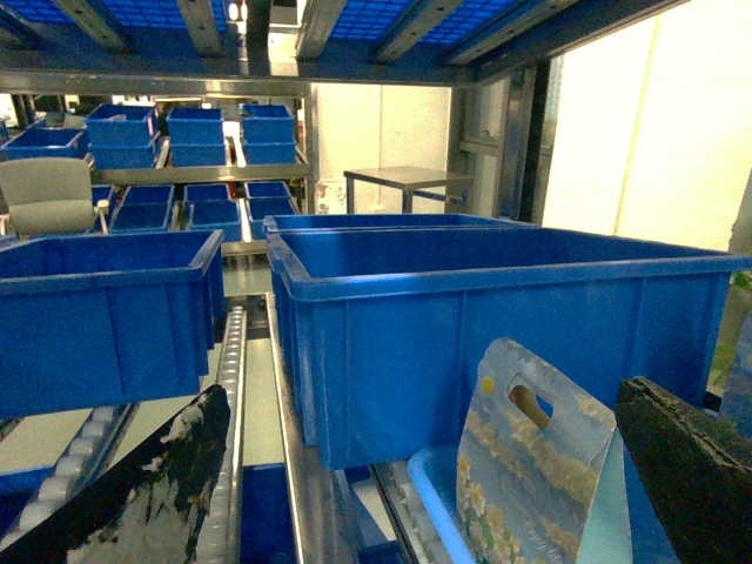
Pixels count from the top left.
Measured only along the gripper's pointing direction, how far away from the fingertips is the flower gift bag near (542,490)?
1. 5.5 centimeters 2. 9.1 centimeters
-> 2. 9.1 centimeters
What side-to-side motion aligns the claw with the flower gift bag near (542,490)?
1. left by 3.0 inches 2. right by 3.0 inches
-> 2. right by 3.0 inches
